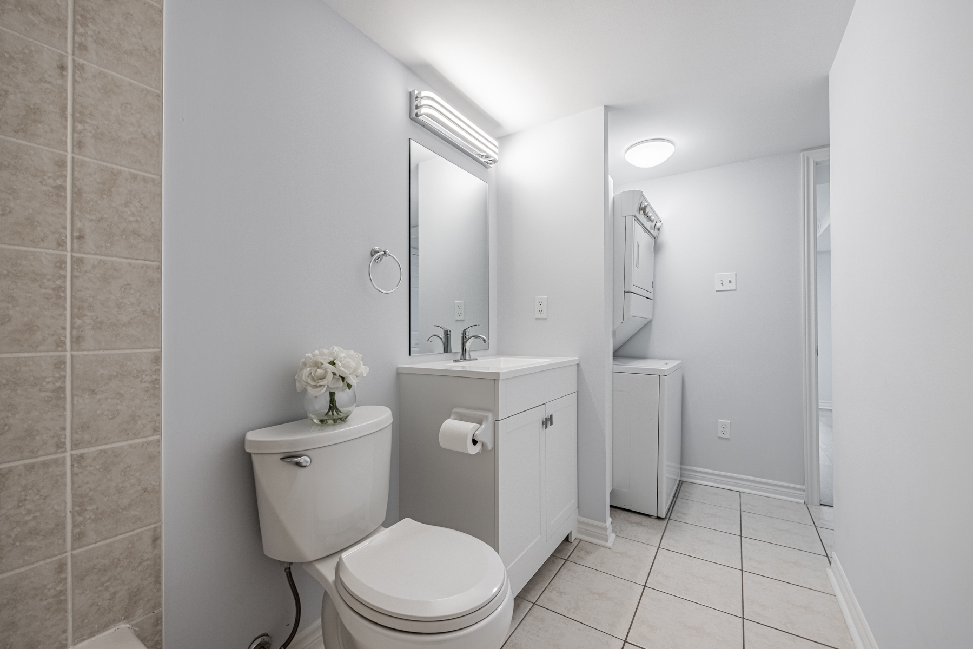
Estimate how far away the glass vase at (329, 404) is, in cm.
121.2
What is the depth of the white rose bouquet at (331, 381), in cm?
119.9
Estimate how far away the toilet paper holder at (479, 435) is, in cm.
141.4
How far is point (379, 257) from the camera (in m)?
1.569
